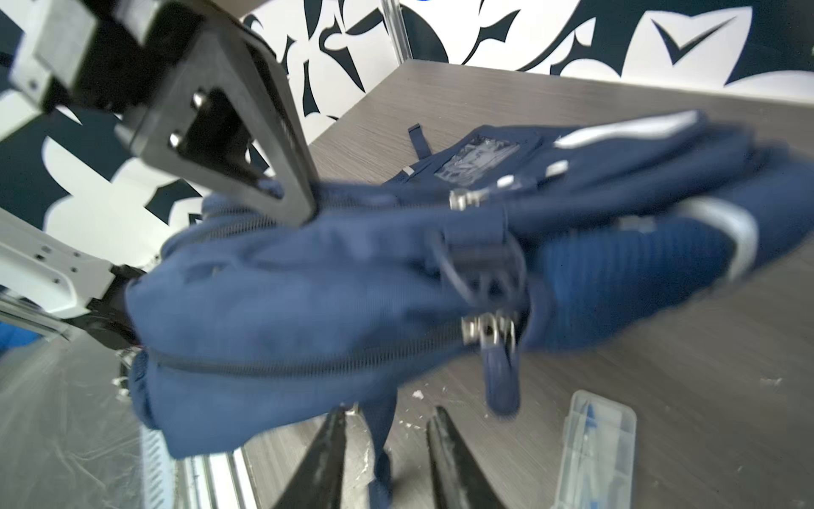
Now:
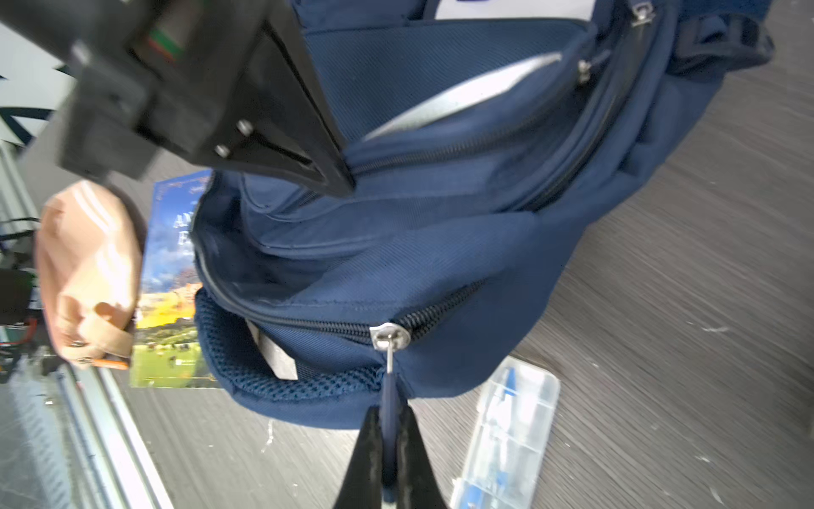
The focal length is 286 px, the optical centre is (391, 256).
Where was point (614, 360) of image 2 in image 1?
[683, 404]
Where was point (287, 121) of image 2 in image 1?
moved
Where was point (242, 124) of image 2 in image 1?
moved
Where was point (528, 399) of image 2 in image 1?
[610, 432]
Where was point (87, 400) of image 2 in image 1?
hidden
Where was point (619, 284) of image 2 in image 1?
[673, 341]
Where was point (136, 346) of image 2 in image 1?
hidden
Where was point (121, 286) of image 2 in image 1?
hidden
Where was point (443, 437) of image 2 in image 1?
[533, 468]
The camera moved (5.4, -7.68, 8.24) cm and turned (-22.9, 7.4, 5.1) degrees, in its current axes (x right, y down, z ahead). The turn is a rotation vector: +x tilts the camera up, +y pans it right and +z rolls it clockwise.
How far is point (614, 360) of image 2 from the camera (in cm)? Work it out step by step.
Match in image 1: (683, 404)
Lens distortion: small, but non-square pixels can throw off triangulation
Depth ≈ 18.9 cm
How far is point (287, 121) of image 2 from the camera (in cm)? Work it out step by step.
Match in image 1: it moved, so can't triangulate
Depth ≈ 11.4 cm
